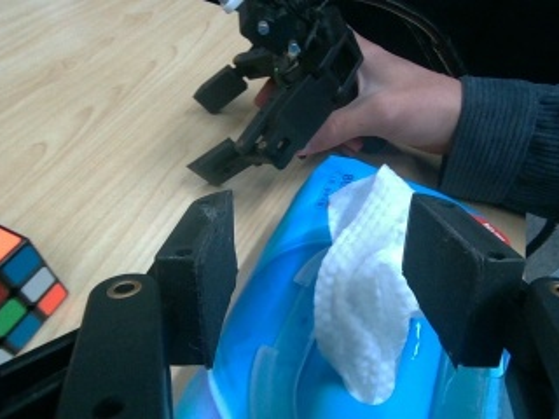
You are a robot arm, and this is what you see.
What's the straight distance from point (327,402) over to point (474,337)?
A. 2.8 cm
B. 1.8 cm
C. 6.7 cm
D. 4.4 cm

C. 6.7 cm

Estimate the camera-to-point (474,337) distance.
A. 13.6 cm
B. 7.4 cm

B. 7.4 cm

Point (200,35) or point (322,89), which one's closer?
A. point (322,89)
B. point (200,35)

A. point (322,89)

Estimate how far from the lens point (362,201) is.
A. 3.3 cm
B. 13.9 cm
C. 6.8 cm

B. 13.9 cm

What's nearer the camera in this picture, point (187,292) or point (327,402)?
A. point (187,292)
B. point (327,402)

A. point (187,292)

